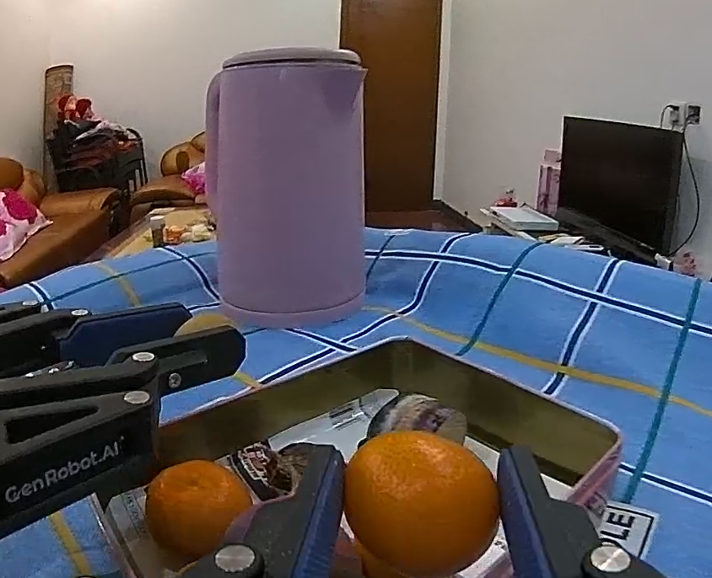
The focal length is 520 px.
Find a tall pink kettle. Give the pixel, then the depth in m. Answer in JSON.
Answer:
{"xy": [288, 193], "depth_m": 0.400}

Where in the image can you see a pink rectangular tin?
[587,469]

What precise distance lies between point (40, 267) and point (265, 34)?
278.9 centimetres

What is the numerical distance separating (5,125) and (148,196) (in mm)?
1460

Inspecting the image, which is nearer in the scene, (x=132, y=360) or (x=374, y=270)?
(x=132, y=360)

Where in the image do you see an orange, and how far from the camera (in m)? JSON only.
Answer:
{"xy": [418, 500], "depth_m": 0.104}

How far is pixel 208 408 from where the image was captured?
0.230 meters

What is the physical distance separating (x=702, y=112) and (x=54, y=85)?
14.847ft

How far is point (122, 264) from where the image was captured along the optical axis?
0.492 metres

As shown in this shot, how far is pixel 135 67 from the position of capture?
3.853 m

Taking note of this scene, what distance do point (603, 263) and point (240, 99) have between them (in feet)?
1.081

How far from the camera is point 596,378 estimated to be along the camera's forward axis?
322 mm

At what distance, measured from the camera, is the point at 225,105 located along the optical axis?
405mm

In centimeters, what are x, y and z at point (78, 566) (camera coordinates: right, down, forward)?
(-12.8, 11.9, 18.2)

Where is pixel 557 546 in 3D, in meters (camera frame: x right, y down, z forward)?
(0.033, 0.044, 0.075)

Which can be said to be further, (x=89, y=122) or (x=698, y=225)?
(x=89, y=122)

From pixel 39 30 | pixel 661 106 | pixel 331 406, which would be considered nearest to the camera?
pixel 331 406

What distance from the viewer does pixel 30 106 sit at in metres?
3.502

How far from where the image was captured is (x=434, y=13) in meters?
4.014

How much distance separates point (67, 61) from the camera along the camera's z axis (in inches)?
146.69
